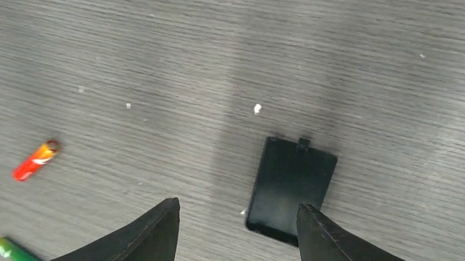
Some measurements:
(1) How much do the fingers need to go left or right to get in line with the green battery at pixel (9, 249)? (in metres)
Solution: left: 0.180
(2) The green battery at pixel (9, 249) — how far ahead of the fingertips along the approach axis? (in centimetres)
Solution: 3.2
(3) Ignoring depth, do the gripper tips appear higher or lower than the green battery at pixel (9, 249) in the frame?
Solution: higher
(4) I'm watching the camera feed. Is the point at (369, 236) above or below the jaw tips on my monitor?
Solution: below
